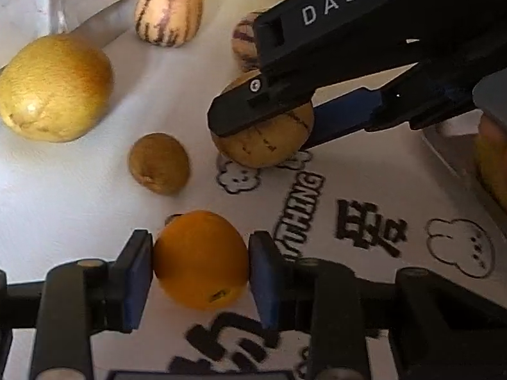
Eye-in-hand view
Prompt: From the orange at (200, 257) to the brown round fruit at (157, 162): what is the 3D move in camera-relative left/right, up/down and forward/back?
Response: 1.8 cm left, 2.3 cm up and 7.0 cm forward

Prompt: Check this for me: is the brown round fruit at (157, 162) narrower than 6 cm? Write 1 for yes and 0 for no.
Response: 1

